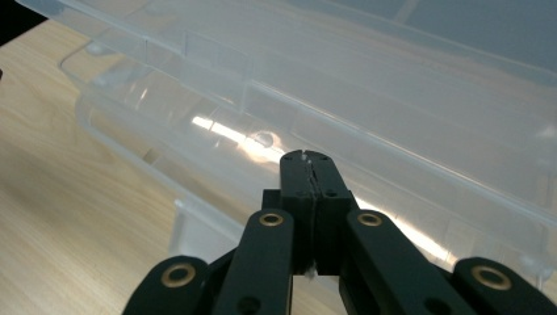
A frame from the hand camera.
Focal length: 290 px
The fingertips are 167 millimeters off the table.
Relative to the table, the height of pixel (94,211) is 0 millimeters.
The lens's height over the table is 266 millimeters.
